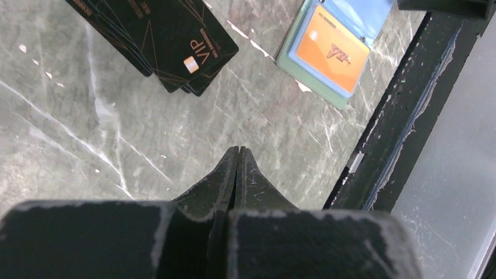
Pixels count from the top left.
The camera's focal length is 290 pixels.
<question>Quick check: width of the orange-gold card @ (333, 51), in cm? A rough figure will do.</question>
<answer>The estimated width of the orange-gold card @ (333, 51) is 5cm.</answer>
